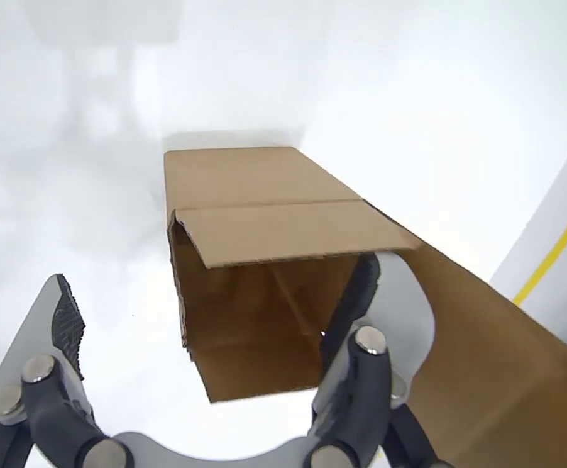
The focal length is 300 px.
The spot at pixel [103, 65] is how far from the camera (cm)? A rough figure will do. 14 centimeters
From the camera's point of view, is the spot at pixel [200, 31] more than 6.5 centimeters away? yes
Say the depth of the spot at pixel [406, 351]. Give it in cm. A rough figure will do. 8 centimeters
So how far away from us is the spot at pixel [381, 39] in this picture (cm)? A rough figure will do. 18 centimeters
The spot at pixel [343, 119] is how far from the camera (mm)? 195 millimeters
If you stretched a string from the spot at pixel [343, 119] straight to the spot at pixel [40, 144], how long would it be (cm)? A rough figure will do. 17 centimeters
